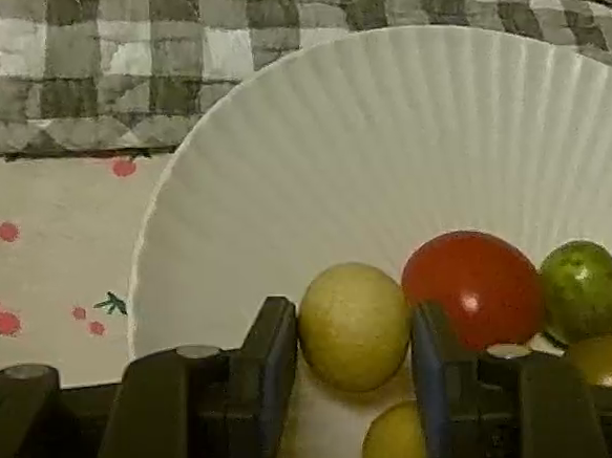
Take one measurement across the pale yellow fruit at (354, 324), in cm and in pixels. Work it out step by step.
Real size ≈ 2.6 cm
Edges: (354, 263), (354, 392)
Apparent size = 392 − 263 = 129 px
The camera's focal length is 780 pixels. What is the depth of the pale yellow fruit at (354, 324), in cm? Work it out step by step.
Distance from the camera = focal length × real size ÷ apparent size = 780 × 2.6 ÷ 129 = 15.7 cm
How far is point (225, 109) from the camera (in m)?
0.197
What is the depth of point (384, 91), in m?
0.229
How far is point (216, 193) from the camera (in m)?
0.184
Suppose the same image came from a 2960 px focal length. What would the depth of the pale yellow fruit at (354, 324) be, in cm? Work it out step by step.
Distance from the camera = focal length × real size ÷ apparent size = 2960 × 2.6 ÷ 129 = 59.7 cm
